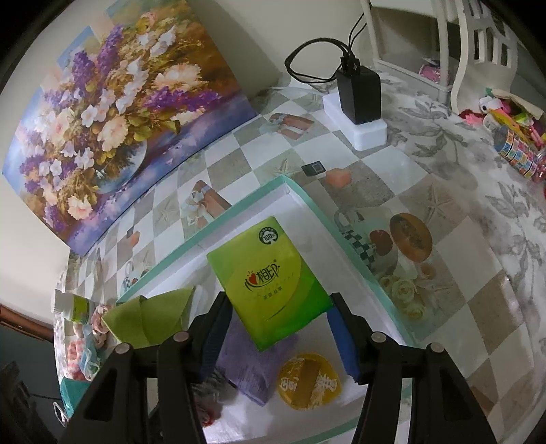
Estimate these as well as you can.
To widen the gap between the white block near (364, 136) and the green packet near (272, 289), which way in the picture should the white block near (364, 136) be slid, left or right?
=> right
To keep a tool well away from the green packet near (272, 289), on which side of the white block near (364, 136) should it wait, left or right in the image?
=> right
For the white block near (364, 136) and the green packet near (272, 289) to be equally far from the camera by moving only the white block near (364, 136), should the white block near (364, 136) go toward the camera or away from the camera?
=> toward the camera
